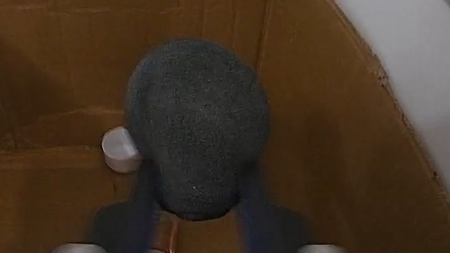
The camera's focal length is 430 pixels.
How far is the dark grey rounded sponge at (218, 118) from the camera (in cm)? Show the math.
Physical span ≈ 4.0 cm
Edge pixels: (140, 152), (266, 98)
Apparent span = √((266 - 140)² + (152 - 98)²) = 137 px
Distance = focal length · physical span / apparent span = 430 · 4.0 / 137 = 12.6 cm
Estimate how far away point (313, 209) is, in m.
0.26
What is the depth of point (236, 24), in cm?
33.3
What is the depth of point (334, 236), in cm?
22.5
